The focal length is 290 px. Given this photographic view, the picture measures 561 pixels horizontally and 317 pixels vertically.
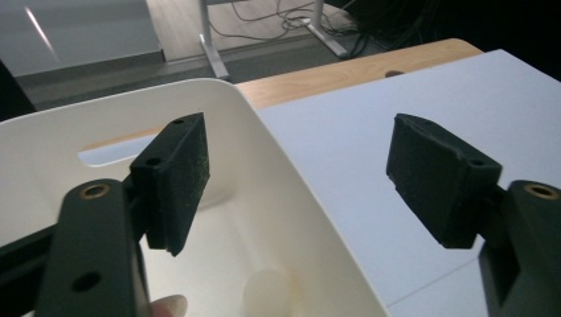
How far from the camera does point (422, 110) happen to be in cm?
45.1

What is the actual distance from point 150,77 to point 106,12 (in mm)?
365

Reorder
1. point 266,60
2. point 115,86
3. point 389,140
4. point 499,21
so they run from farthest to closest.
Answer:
point 266,60, point 115,86, point 499,21, point 389,140

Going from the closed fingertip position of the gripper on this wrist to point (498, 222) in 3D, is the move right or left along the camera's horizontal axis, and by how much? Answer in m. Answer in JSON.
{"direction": "right", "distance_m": 0.051}

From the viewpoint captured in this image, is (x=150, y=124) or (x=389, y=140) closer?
(x=150, y=124)

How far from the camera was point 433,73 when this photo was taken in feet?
1.724

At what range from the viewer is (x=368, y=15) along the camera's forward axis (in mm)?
1924

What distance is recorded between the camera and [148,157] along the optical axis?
0.079 m

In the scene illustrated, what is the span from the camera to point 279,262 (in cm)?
26.8

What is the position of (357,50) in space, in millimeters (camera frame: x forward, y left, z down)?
(1943, -526, -733)

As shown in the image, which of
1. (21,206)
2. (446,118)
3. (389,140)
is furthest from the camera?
(446,118)

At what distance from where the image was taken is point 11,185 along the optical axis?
0.206 meters

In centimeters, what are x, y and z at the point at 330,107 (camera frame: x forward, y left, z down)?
(44.3, -7.6, -7.9)

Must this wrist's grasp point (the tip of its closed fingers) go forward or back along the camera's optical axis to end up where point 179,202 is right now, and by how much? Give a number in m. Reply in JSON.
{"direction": "back", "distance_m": 0.024}

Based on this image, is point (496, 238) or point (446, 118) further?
point (446, 118)

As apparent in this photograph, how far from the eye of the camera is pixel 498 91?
0.499 meters

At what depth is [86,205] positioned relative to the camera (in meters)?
0.067

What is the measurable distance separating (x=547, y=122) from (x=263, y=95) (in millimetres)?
454

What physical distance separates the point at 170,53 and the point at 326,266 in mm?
1945

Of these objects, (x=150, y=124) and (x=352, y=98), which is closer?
(x=150, y=124)

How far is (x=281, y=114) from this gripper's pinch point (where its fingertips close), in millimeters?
327

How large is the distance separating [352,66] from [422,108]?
175 mm

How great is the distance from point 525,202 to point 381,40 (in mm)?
2146

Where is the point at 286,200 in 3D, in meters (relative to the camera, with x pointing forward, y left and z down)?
(0.201, -0.004, 0.029)

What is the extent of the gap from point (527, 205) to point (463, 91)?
1.690 feet

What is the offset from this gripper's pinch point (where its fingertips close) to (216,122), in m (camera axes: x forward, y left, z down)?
(0.146, 0.061, -0.028)

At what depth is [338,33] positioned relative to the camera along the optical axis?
6.912ft
